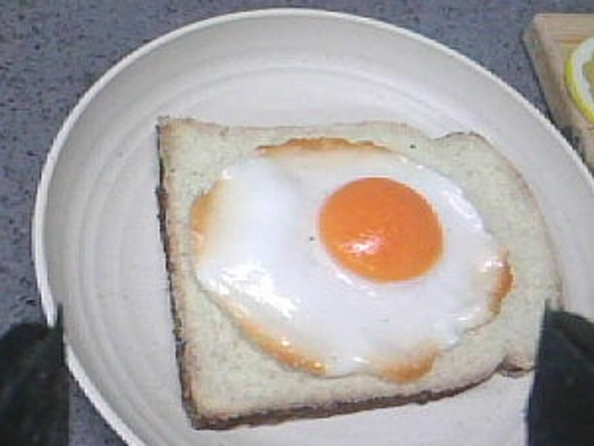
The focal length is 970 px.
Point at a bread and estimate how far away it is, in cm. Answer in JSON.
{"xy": [235, 383], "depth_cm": 28.6}
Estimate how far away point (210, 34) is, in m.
0.357
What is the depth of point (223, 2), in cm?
40.3
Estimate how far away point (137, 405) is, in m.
0.283
